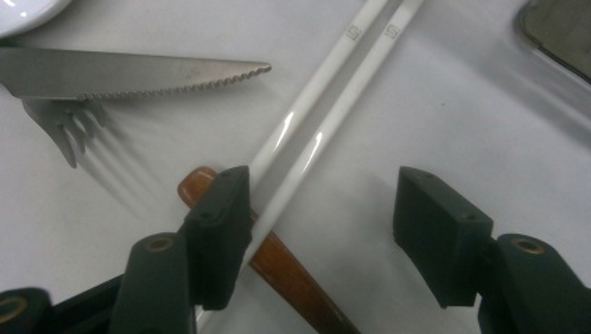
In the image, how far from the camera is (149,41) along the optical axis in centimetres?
12.6

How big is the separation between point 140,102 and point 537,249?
136 millimetres

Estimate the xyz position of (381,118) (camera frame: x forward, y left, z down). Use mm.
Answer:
(119, -34, -19)

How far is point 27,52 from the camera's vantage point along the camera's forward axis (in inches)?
4.56

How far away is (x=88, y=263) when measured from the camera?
11.6cm

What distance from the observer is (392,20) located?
124mm

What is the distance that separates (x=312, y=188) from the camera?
0.117m

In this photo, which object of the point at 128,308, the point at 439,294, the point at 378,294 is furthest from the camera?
the point at 378,294

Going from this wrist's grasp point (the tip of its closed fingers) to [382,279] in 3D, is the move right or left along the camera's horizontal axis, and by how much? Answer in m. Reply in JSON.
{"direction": "right", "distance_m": 0.024}

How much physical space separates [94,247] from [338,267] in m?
0.094

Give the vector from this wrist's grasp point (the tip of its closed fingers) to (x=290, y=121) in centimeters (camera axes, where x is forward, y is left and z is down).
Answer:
(0.8, 1.1, -2.5)

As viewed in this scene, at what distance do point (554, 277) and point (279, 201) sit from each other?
0.082 meters

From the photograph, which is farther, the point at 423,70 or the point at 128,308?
the point at 423,70

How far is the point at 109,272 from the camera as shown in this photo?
0.115 m

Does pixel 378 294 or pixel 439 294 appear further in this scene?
pixel 378 294

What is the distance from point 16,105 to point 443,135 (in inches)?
6.86

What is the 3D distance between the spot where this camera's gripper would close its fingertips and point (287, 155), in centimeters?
1.8

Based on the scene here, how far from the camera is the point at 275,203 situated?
11.7cm

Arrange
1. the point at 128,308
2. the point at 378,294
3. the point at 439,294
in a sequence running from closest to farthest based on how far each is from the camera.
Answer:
the point at 128,308
the point at 439,294
the point at 378,294

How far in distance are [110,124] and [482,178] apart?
149mm

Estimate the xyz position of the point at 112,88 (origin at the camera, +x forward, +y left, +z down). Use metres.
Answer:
(0.111, 0.068, -0.029)

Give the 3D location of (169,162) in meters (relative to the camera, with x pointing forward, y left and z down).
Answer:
(0.120, 0.050, -0.002)

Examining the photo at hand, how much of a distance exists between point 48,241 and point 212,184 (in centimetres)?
8.6

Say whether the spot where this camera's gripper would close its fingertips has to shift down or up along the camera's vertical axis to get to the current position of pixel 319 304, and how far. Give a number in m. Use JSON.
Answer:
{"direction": "down", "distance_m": 0.041}

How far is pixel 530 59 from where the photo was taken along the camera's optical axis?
0.121m

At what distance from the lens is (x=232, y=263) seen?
0.238 feet

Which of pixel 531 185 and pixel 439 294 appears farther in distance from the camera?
pixel 531 185
